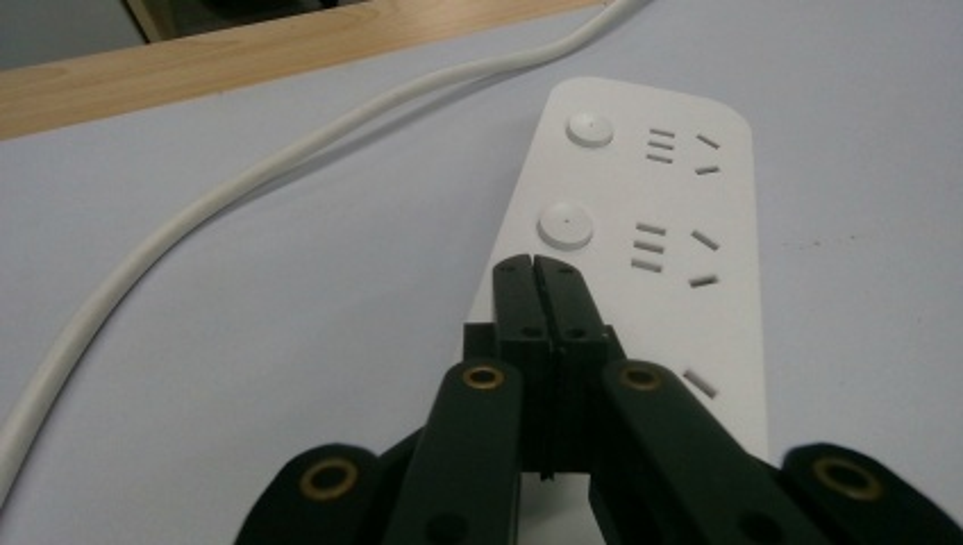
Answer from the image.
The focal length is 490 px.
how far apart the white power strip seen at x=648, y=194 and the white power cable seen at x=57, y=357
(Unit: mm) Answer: 167 mm.
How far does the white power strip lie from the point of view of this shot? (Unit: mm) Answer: 139 mm.
